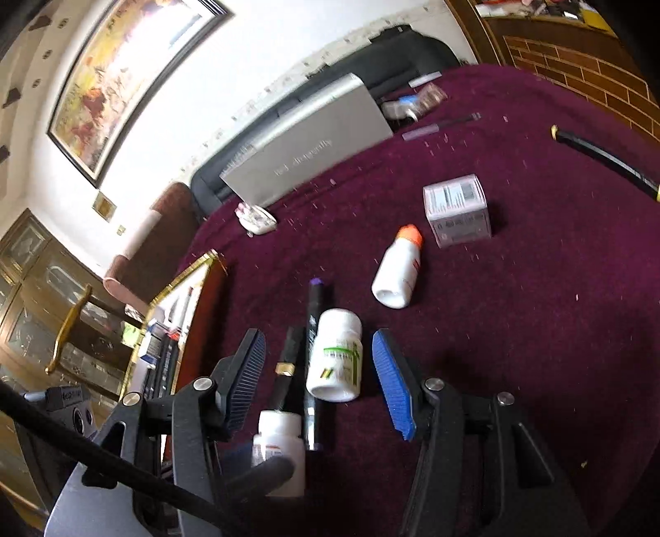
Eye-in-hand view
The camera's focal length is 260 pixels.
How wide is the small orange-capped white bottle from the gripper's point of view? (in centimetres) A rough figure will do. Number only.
3
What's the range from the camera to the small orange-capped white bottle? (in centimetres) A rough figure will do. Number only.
17
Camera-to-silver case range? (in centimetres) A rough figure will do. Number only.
36
